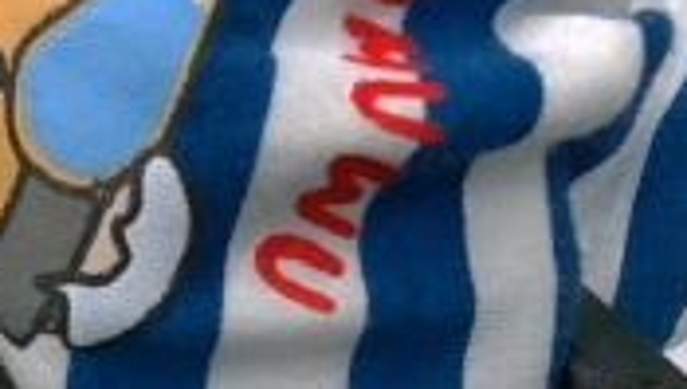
**Question:** How far away does pixel (634, 257) sit from the point where this was shot?
**Answer:** 10.2 cm

**Question:** Pixel (300, 316) is how far from the camera?
**Answer:** 6.0 cm

**Question:** What is the true 3D distance from pixel (300, 316) to pixel (622, 288)?
**Answer:** 5.6 cm

**Question:** What's the distance from my viewpoint to pixel (398, 237)?
**Answer:** 6.3 cm

**Question:** Which object lies further away from the lens, pixel (622, 288) or pixel (174, 335)?
**Answer:** pixel (622, 288)

**Question:** Guess how far pixel (508, 198) is from the lens.
**Answer:** 6.8 cm

**Question:** Give me the depth of pixel (41, 280).
**Answer:** 5.9 cm

